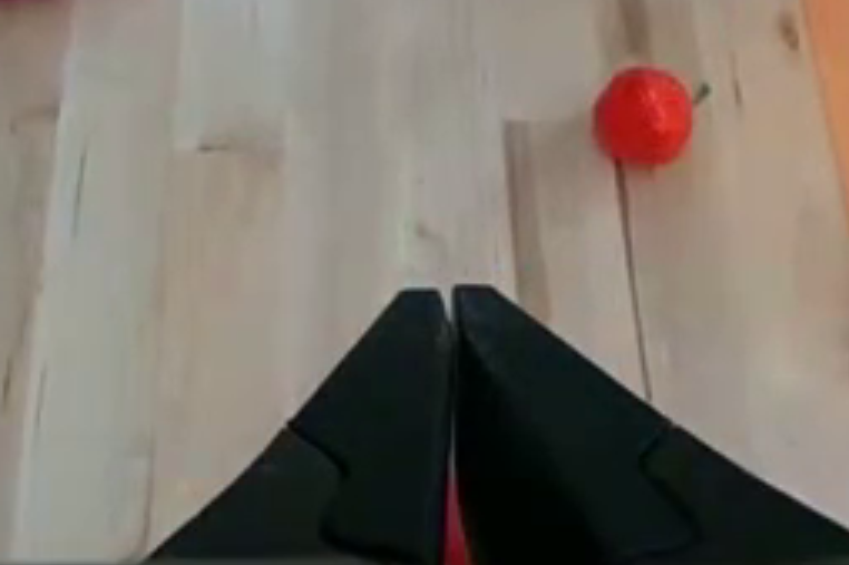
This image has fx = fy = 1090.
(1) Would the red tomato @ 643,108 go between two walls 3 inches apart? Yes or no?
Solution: yes
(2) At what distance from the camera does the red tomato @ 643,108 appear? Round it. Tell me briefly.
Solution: Approximately 16 inches.
